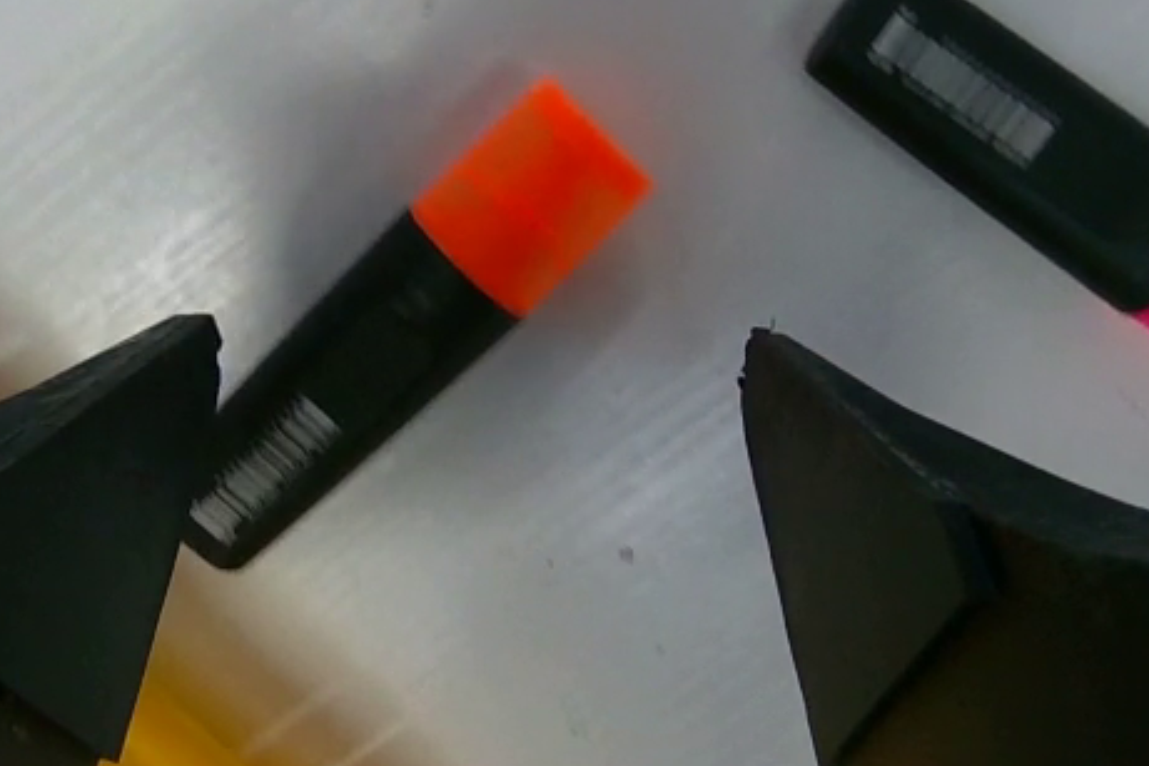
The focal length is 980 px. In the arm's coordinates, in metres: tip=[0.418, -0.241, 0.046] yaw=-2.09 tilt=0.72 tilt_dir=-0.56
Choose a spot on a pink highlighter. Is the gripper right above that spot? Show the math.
Pink highlighter: at (993, 116)
Spot straight below the gripper: (475, 326)
Error right in the picture ~ 0.084 m
Error up in the picture ~ 0.035 m
Picture right, in the arm's axes = (cos(yaw), sin(yaw)) = (cos(-2.09), sin(-2.09)) = (-0.496, -0.868)
Picture up, in the arm's axes = (-sin(yaw), cos(yaw)) = (0.868, -0.496)
Move = error right * picture right + error up * picture up = 0.084 * (-0.496, -0.868) + 0.035 * (0.868, -0.496) = (-0.011, -0.090) m
New position = tip + move = (0.418, -0.241) + (-0.011, -0.090) = (0.407, -0.331) m
Length of the move = sqrt((-0.011)**2 + (-0.090)**2) = 0.091 m
Lined up (within 0.02 m)? 0.091 >= 0.02, so no
